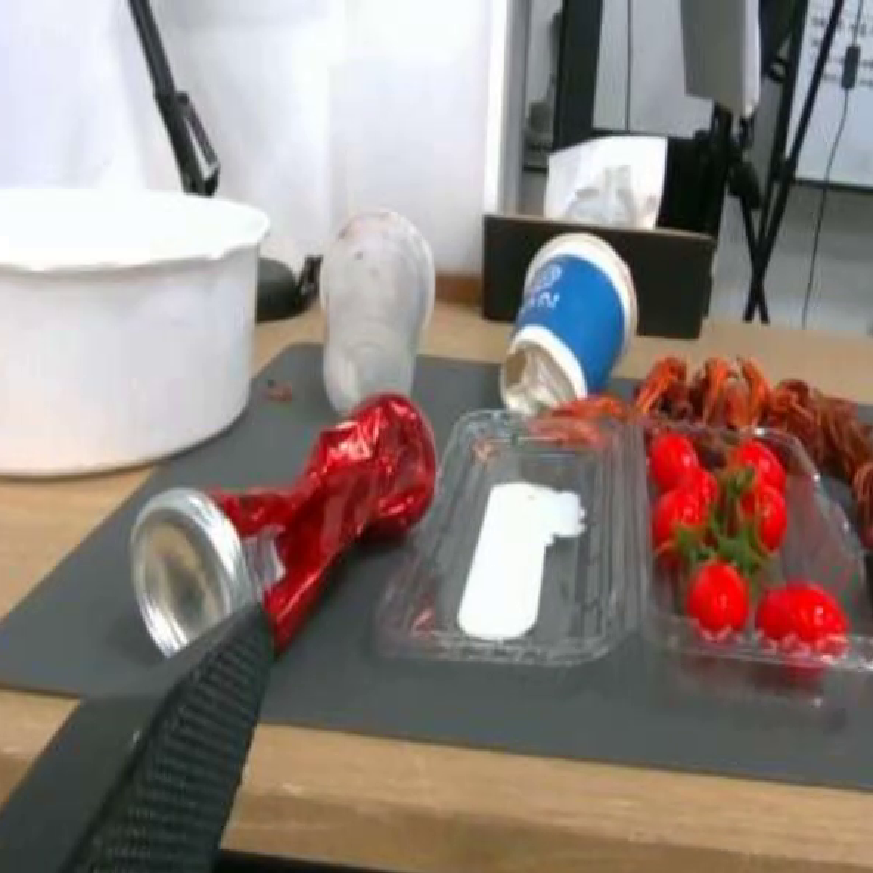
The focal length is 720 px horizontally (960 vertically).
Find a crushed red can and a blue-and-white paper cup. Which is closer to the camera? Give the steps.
Crushed red can: at (211, 550), depth ≈ 25.1 cm
Blue-and-white paper cup: at (575, 326), depth ≈ 49.0 cm
Comparison: 25.1 < 49.0
Closer to the camera: crushed red can
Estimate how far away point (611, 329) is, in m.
0.52
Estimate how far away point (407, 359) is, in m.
0.49
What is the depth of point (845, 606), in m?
0.30
